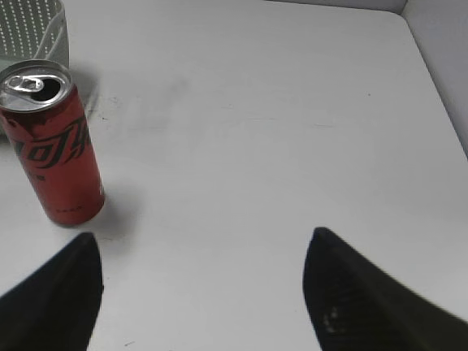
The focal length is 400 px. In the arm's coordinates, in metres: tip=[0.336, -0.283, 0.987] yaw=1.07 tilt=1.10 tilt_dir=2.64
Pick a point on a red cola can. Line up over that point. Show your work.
Red cola can: at (33, 93)
Where the gripper would land: below the picture
Error right in the picture ≈ -0.110 m
Error up in the picture ≈ 0.157 m
Picture right, in the arm's axes = (cos(yaw), sin(yaw)) = (cos(1.07), sin(1.07)) = (0.480, 0.877)
Picture up, in the arm's axes = (-sin(yaw), cos(yaw)) = (-0.877, 0.480)
Move = error right · picture right + error up · picture up = -0.110 · (0.480, 0.877) + 0.157 · (-0.877, 0.480) = (-0.190, -0.021) m
Target = tip + move = (0.336, -0.283) + (-0.190, -0.021) = (0.146, -0.304) m
Length of the move = √((-0.190)² + (-0.021)²) = 0.191 m
Lined up before the move (within 0.02 m)? 0.191 ≥ 0.02, so no
